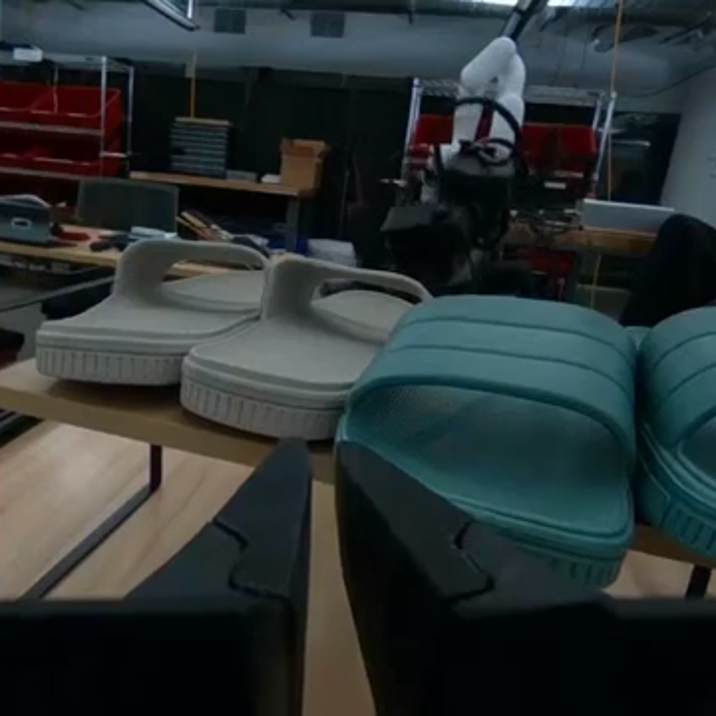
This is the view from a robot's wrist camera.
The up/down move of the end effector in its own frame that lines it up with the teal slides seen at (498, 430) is 0.042 m down.
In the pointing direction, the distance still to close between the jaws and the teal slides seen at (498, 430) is 0.104 m.
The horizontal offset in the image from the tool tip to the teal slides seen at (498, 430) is 0.070 m to the right.
